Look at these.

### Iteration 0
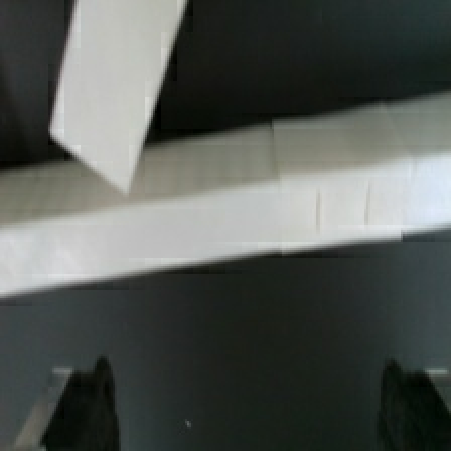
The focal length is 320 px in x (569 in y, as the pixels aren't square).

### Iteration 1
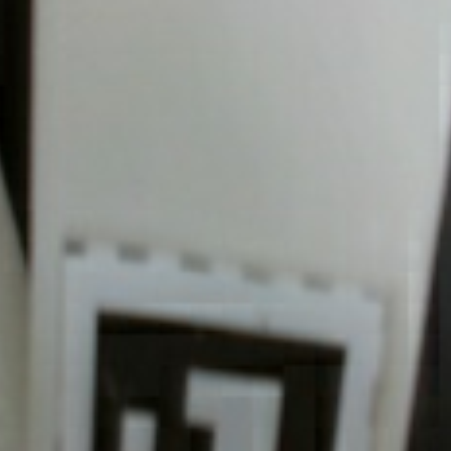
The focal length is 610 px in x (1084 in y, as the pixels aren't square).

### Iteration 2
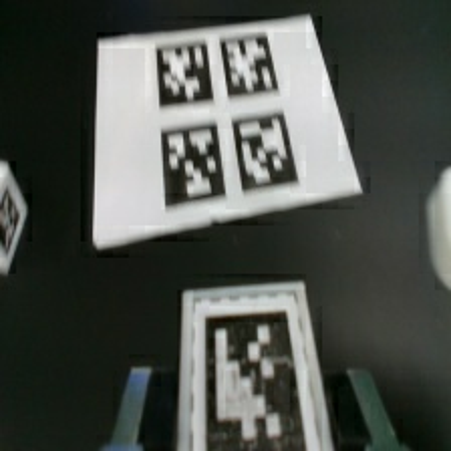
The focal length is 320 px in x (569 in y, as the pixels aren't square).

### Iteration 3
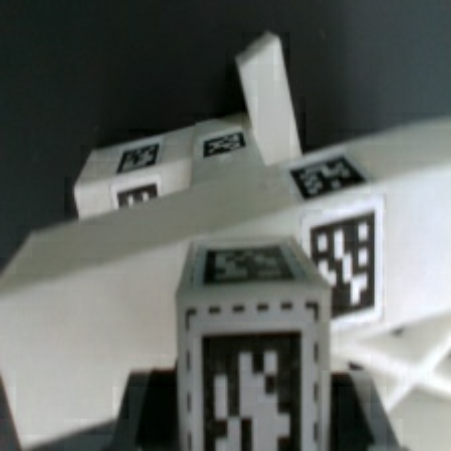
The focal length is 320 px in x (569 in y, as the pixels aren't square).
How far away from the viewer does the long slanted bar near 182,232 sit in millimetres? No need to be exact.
102 mm.
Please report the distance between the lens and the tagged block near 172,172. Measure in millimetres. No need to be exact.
160 mm.
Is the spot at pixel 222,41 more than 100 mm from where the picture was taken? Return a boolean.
True
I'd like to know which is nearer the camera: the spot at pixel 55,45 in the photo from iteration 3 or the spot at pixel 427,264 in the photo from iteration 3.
The spot at pixel 427,264 in the photo from iteration 3.
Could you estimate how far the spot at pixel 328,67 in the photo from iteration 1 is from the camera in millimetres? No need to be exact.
46 mm.
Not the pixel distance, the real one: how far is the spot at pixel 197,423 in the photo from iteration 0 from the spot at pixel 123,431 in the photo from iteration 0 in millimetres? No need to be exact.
52 mm.
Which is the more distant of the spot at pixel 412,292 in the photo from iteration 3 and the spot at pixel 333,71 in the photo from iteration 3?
The spot at pixel 333,71 in the photo from iteration 3.
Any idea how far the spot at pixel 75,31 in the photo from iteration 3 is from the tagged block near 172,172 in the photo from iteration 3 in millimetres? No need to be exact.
75 mm.
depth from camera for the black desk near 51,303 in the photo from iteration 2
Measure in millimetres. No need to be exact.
213 mm.
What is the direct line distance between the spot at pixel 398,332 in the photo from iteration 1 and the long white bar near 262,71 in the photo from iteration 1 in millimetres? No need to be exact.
17 mm.
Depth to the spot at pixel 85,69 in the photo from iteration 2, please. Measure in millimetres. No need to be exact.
287 mm.
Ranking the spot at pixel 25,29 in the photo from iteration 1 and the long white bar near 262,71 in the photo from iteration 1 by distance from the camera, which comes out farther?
The spot at pixel 25,29 in the photo from iteration 1.
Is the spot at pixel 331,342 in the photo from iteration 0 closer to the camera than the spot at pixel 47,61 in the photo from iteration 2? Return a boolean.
True
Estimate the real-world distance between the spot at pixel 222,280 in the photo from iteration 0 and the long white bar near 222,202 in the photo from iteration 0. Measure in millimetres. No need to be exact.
54 mm.
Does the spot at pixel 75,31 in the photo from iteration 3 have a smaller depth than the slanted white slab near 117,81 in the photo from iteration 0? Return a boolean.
False
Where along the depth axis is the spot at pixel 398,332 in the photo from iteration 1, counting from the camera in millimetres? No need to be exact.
50 mm.
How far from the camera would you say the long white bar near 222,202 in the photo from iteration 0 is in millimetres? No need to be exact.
132 mm.
